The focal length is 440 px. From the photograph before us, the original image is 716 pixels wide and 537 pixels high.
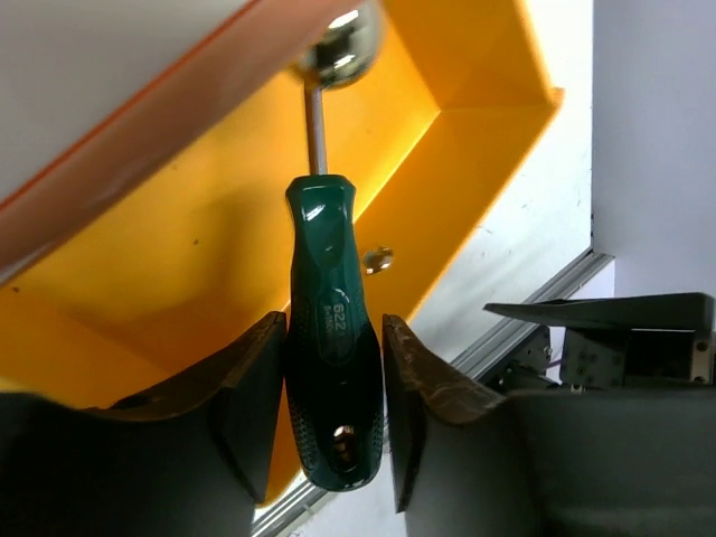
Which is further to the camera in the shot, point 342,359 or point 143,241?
point 143,241

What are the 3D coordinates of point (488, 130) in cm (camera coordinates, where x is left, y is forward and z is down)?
(-7.1, 22.4, -7.3)

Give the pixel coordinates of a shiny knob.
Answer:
[341,50]

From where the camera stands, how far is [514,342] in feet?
1.848

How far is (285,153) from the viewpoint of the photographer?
209 millimetres

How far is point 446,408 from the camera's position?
69 mm

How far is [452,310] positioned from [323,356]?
1.247 feet

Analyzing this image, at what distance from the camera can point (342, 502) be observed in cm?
45.8

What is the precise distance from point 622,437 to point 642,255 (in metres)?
0.729

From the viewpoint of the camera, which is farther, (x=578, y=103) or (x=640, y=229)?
(x=640, y=229)

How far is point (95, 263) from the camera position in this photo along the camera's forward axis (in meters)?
0.175

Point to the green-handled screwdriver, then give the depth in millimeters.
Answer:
(326, 247), 129 millimeters

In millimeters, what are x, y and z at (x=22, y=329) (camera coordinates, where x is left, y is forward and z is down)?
(112, 149, 19)

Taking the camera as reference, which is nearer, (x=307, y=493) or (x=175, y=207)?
(x=175, y=207)

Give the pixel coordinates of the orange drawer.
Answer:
[169,112]

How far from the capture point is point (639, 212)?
1.996 feet

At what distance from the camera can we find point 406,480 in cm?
8.6

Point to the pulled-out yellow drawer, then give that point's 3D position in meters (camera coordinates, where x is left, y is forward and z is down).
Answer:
(191, 257), at (0.071, 0.199, -0.007)

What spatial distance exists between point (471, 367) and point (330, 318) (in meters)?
0.444

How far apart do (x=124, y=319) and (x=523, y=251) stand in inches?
18.67

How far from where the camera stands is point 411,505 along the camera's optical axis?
0.278 feet
